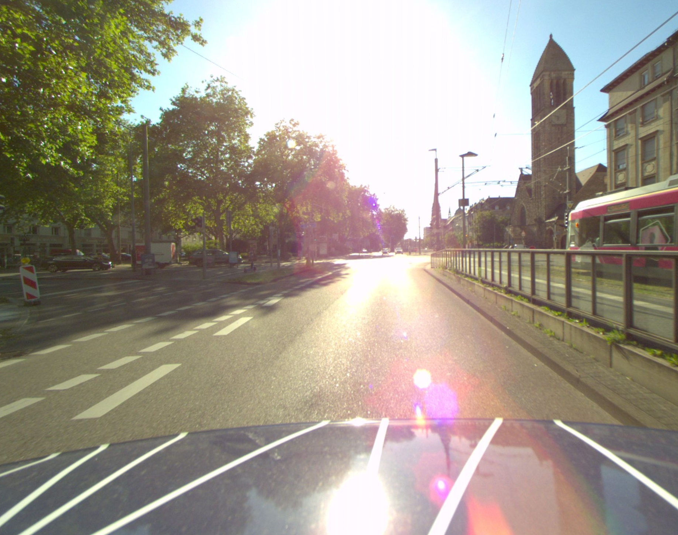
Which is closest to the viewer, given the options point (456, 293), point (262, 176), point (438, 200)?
point (456, 293)

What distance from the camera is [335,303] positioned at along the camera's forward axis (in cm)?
999

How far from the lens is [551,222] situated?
220 feet

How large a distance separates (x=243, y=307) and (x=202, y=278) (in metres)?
9.29

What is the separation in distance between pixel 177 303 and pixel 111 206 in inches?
1951

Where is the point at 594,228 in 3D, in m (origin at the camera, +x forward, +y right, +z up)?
(12.73, 10.83, 1.61)

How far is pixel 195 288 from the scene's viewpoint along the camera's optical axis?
51.4ft

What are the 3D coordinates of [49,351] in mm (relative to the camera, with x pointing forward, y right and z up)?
(6840, -5016, -1456)

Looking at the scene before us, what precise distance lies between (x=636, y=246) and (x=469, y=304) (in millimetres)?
7264

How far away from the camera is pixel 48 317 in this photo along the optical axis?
398 inches

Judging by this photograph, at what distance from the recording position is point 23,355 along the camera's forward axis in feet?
21.8

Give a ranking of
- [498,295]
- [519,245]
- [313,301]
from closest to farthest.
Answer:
1. [498,295]
2. [313,301]
3. [519,245]

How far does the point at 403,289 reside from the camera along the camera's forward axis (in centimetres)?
1209

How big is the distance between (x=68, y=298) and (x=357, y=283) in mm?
10893

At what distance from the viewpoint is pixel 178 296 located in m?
13.3

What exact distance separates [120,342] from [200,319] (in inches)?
73.3

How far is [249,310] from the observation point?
9.55 meters

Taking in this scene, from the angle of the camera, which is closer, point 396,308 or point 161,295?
point 396,308

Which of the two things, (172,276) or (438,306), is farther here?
(172,276)

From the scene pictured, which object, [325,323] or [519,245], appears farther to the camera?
[519,245]

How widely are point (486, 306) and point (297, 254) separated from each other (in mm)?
52923

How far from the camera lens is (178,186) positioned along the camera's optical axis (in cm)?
3675

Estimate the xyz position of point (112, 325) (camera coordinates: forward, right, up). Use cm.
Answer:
(875, -515, -132)
